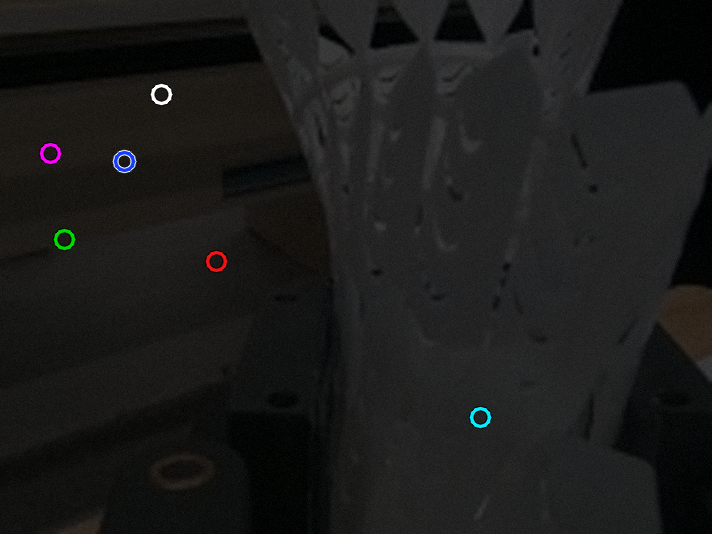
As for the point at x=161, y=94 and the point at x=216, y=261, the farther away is the point at x=216, y=261.
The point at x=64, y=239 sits 1.37 m from the camera.
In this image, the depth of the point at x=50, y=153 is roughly 1.29 m.
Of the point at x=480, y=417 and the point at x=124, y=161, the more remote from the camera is the point at x=124, y=161.
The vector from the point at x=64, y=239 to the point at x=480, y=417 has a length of 1.39 m.
